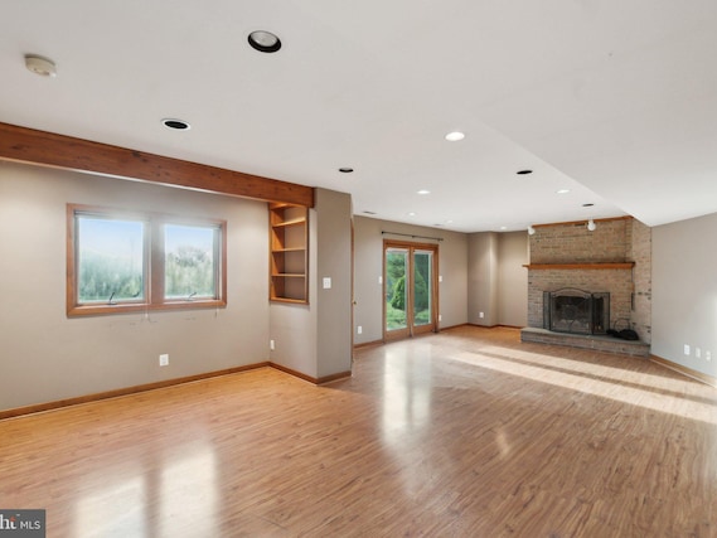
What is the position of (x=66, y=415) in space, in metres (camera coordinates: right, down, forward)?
(-2.89, 1.44, 3.54)

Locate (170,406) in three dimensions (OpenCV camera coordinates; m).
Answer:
(-2.01, 1.47, 3.82)

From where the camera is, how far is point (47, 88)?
2106 millimetres

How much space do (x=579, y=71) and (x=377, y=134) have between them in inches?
57.7

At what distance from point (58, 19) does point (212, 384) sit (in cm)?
401

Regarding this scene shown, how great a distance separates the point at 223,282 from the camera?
494 cm

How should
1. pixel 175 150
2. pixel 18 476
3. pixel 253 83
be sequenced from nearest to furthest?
pixel 253 83 < pixel 18 476 < pixel 175 150

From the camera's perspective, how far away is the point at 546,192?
4.55 metres

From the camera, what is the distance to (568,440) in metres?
3.08

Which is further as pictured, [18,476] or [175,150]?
[175,150]

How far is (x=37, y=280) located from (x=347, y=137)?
11.2 feet

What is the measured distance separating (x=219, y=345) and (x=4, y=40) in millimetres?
3875

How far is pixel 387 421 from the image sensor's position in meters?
3.46

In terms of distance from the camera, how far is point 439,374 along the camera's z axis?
5.05m

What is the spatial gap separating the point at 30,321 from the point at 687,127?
5.55 metres

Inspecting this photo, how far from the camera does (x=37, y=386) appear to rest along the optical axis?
3.56 m

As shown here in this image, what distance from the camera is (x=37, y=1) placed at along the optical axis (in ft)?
4.59

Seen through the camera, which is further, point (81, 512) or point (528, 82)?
point (81, 512)

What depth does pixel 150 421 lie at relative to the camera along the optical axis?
343 cm

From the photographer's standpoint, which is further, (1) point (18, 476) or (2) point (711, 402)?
(2) point (711, 402)

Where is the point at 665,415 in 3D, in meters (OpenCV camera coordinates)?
(3.16, 1.50, 3.62)

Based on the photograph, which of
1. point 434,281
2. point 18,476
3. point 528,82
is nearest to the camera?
point 528,82

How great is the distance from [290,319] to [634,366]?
5.33m
